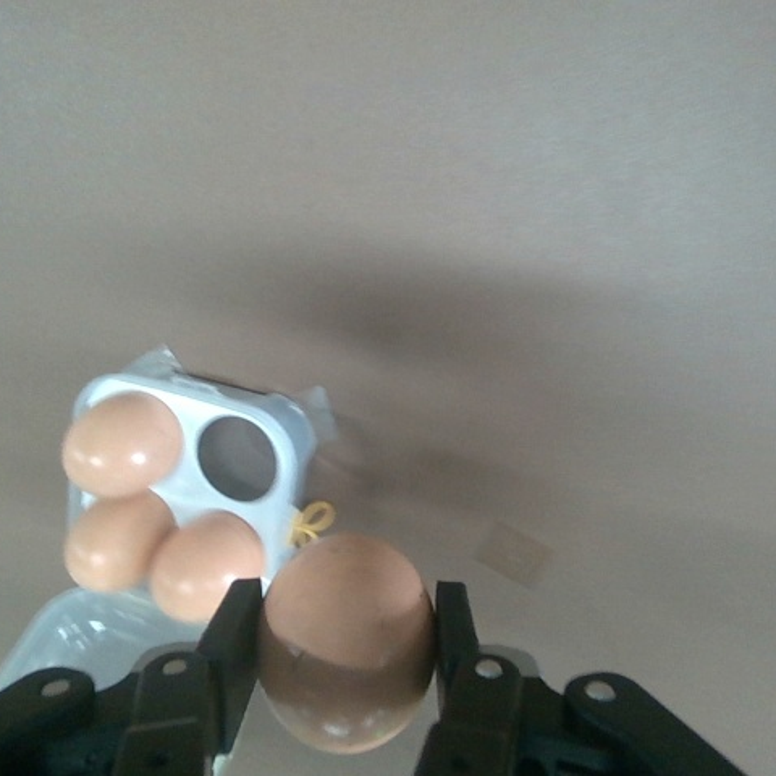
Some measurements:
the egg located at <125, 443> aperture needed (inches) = 1.8
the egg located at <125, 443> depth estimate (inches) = 9.8
